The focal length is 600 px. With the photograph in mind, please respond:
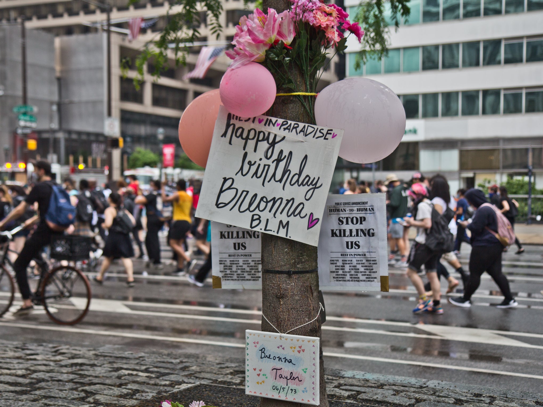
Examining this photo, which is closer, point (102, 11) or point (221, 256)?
point (221, 256)

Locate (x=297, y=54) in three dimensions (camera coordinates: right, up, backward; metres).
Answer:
(0.14, 0.81, -3.26)

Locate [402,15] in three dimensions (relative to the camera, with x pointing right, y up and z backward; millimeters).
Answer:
(1687, 2418, -7728)

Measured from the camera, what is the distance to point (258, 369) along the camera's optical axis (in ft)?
10.7

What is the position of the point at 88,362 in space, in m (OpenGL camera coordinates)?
(-1.72, -1.50, -5.57)

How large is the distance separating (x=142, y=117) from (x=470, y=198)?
62.1m

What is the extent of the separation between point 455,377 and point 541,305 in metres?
4.16

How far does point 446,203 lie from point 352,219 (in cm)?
598

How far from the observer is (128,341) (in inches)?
277

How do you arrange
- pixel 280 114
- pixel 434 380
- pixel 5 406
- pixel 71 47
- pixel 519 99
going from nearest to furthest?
pixel 280 114
pixel 5 406
pixel 434 380
pixel 519 99
pixel 71 47

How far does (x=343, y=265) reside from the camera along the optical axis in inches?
136

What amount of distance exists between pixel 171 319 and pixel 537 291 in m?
6.23

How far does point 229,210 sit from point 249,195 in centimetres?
14

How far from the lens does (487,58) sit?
3549cm

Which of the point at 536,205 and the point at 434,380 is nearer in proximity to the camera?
the point at 434,380

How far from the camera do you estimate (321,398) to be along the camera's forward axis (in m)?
3.39

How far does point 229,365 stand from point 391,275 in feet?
24.1

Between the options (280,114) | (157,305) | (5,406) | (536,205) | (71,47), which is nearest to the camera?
(280,114)

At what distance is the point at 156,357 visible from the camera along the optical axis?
5.93 m

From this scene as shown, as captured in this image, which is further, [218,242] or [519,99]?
[519,99]

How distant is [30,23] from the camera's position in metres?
78.9

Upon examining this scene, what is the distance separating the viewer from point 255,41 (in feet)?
10.3

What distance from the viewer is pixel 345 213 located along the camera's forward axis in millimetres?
3410
